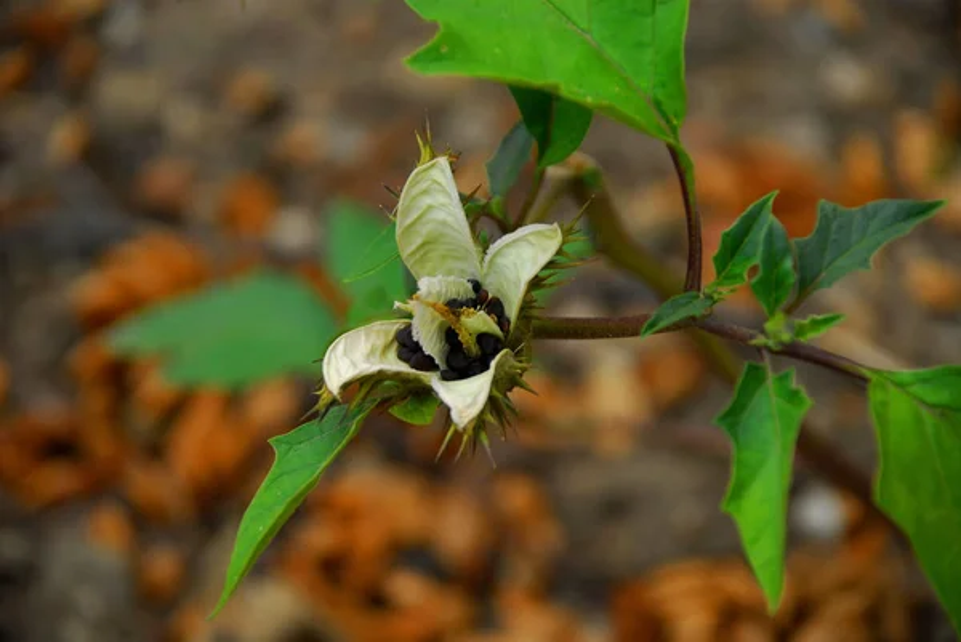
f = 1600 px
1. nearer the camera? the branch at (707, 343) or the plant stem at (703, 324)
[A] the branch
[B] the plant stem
B
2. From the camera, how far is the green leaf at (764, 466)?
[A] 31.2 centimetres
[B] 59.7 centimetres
A
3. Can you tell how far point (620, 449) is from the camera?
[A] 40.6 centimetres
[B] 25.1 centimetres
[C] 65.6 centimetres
C
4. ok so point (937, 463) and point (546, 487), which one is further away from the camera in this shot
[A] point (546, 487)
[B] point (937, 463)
A
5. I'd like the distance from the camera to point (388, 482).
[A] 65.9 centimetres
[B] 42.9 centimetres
A
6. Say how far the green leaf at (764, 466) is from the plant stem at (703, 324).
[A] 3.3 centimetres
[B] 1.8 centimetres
A
